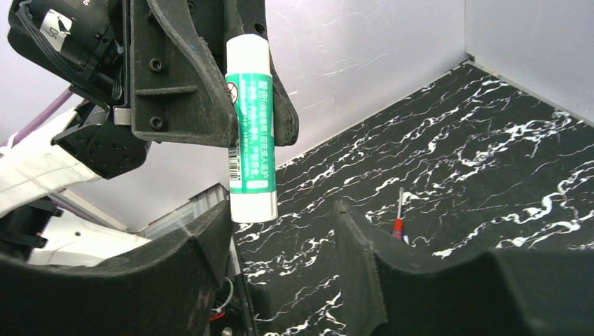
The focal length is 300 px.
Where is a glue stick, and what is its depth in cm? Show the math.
Location: (252, 167)
Edge pixels: (246, 34), (254, 222)
Apparent size = √((254 - 246)² + (222 - 34)²) = 188 px
True size ≈ 7.5 cm
Depth = focal length · true size / apparent size = 300 · 7.5 / 188 = 12.0 cm
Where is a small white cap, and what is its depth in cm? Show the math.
Location: (248, 49)
Edge pixels: (226, 54), (269, 54)
Apparent size = 269 - 226 = 43 px
True size ≈ 1.7 cm
Depth = focal length · true size / apparent size = 300 · 1.7 / 43 = 11.9 cm
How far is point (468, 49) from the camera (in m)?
0.78
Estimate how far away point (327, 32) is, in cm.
64.8
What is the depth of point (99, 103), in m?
0.24
